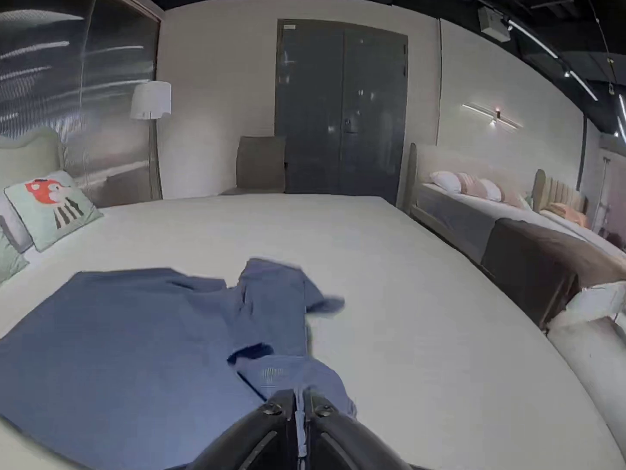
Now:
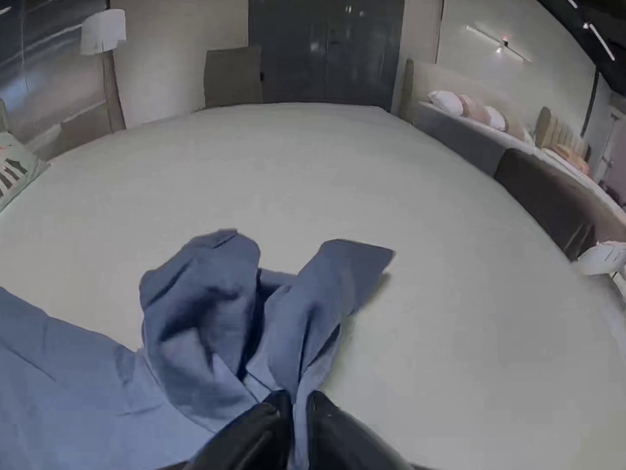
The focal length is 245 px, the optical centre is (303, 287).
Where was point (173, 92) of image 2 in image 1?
[206, 169]
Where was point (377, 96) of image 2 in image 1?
[385, 177]
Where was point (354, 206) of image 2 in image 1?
[345, 279]
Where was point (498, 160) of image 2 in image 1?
[488, 233]
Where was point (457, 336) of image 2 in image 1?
[396, 344]
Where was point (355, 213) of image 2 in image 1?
[345, 283]
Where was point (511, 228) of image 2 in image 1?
[462, 287]
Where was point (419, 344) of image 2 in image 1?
[372, 346]
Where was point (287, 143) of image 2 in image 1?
[305, 235]
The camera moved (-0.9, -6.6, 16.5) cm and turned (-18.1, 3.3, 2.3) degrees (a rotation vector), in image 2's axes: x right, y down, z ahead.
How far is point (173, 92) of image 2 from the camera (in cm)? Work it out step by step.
In image 1: (206, 169)
Lens distortion: too large to triangulate
Depth by eye ≈ 161.0 cm
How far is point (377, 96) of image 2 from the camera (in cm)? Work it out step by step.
In image 1: (385, 177)
Lens distortion: too large to triangulate
Depth by eye ≈ 198.0 cm
